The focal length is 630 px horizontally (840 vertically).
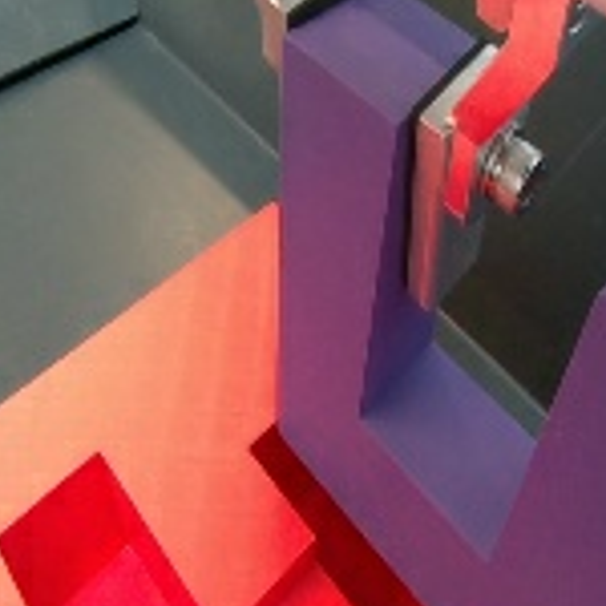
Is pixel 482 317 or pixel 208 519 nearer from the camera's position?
pixel 208 519

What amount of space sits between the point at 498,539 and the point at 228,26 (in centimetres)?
29.2

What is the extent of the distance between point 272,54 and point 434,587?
109 millimetres

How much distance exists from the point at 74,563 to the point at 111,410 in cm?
4.2

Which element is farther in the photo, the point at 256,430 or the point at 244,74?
the point at 244,74

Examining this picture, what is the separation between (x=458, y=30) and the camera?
0.129 m

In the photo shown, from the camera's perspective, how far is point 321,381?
0.167m

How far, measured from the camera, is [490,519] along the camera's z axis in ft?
0.483

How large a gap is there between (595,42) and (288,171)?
14.6cm

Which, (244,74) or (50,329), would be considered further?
(244,74)

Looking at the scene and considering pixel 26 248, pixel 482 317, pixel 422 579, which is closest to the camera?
pixel 422 579

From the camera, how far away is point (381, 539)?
0.175 meters

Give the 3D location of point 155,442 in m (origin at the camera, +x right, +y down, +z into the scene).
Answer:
(-0.046, 0.033, 0.198)

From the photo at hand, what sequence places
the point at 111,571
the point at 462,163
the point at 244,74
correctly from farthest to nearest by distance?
1. the point at 244,74
2. the point at 111,571
3. the point at 462,163

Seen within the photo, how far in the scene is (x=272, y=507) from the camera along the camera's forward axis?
0.612 ft

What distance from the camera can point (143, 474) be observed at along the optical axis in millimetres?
192

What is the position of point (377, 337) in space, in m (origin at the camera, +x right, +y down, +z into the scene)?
(0.018, 0.006, 0.146)

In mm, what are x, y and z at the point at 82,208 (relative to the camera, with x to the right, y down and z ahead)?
(-114, -37, 337)

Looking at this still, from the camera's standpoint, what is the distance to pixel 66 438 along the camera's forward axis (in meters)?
0.199

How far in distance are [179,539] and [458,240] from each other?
0.339ft

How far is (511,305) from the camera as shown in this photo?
271 millimetres

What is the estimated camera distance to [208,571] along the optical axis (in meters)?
0.176

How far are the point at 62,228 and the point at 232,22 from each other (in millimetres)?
127
